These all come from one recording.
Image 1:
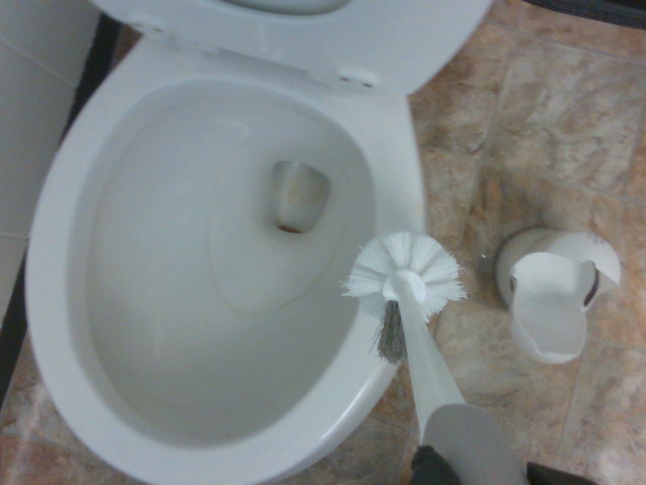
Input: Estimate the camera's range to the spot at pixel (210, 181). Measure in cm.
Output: 73.6 centimeters
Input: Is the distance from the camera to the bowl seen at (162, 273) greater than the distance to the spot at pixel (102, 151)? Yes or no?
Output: yes
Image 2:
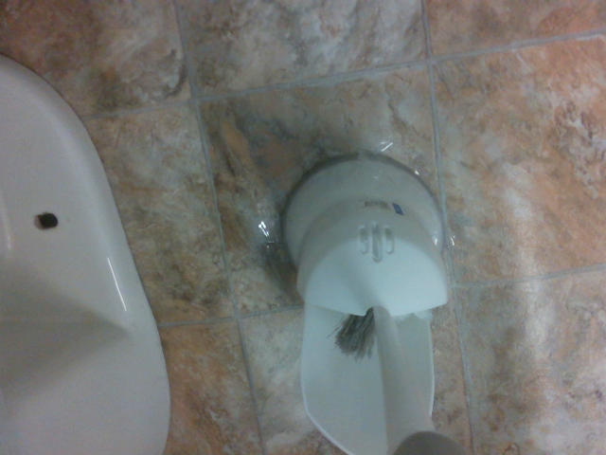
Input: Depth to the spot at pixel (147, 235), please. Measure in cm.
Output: 50.5 centimeters
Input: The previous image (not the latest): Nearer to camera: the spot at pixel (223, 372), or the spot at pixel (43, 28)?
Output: the spot at pixel (223, 372)
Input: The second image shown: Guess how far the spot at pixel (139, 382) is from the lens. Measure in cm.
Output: 50.0 centimeters
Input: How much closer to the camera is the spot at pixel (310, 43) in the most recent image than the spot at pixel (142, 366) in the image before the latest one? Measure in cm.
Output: 17.7 centimeters
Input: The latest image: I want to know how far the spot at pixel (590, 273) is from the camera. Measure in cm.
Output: 48.7 centimeters
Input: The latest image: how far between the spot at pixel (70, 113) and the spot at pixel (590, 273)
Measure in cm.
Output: 45.3 centimeters
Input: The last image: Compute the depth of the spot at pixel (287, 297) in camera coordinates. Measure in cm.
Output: 51.2 centimeters
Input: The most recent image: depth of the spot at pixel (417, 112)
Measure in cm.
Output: 46.2 centimeters
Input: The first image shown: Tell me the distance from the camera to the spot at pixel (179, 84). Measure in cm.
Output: 59.2 centimeters
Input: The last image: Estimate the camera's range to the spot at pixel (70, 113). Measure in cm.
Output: 47.9 centimeters
